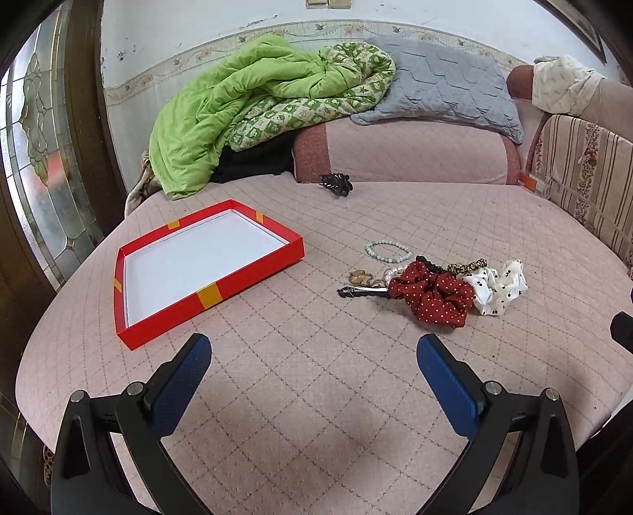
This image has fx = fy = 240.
Looking at this photo, what's the depth of the spot at pixel (340, 137) (centimeters)? Leave out the unit.
61.3
what is distance of the spot at pixel (329, 437) to the camera
(Unit: centimeters) Leave out the unit.
14.9
Between the spot at pixel (289, 472) and the spot at pixel (226, 315), how much farther out is the latter (centimeters)? Leave out the unit.
13.6
Tell me how far into the scene the spot at pixel (266, 245) sits, measured from the camera. (Unit: centimeters) Leave out the unit.
36.8
